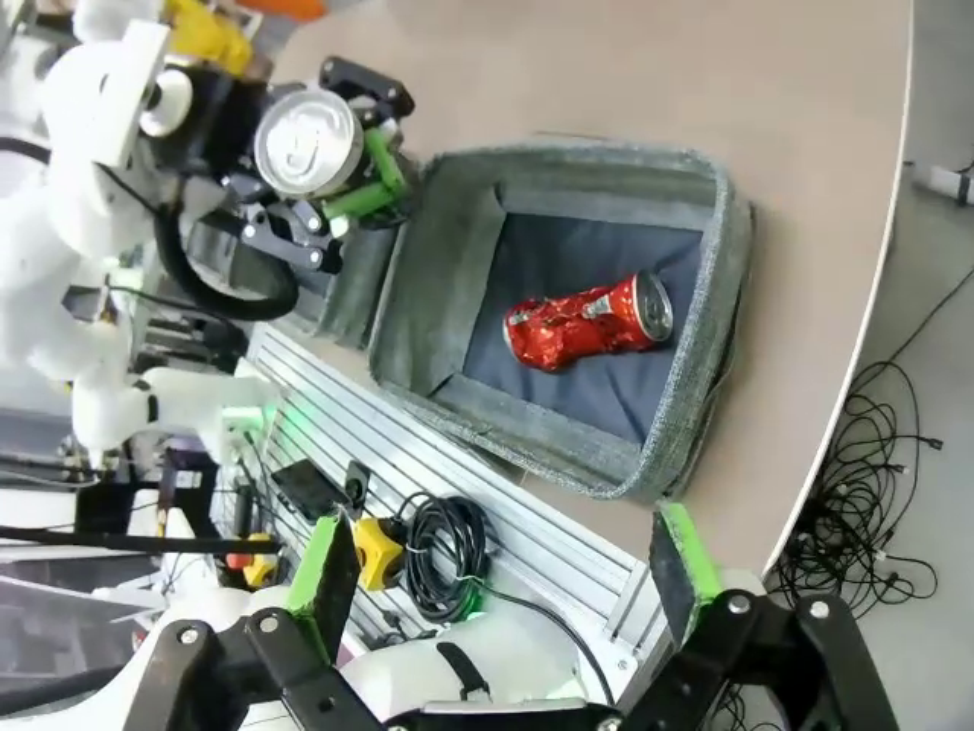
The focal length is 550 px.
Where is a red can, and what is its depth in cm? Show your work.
Location: (550, 334)
Edge pixels: (581, 293), (596, 353)
Apparent size = sqrt((596 - 581)^2 + (353 - 293)^2) = 62 px
Physical size: about 4.7 cm
Depth = focal length * physical size / apparent size = 550 * 4.7 / 62 = 41.7 cm
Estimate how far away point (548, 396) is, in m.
0.454
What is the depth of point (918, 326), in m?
0.954
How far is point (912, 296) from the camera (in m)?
0.968
